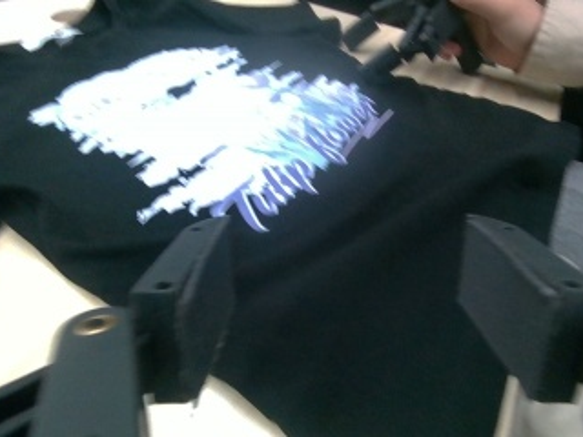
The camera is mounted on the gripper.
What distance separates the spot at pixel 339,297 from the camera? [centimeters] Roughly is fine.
21 centimeters.

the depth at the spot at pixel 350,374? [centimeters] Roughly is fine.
18 centimeters.

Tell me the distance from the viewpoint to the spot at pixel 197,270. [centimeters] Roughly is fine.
8 centimeters.

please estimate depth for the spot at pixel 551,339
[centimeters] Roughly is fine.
7 centimeters.

